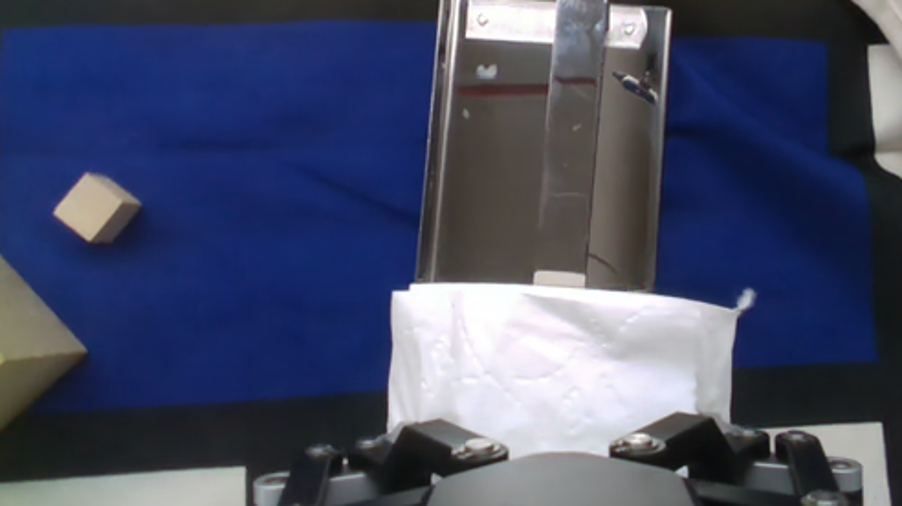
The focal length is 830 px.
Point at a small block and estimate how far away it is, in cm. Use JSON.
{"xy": [94, 209], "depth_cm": 32.5}
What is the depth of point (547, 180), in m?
0.31
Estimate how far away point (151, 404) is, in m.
0.33
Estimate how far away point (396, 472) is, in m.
0.14
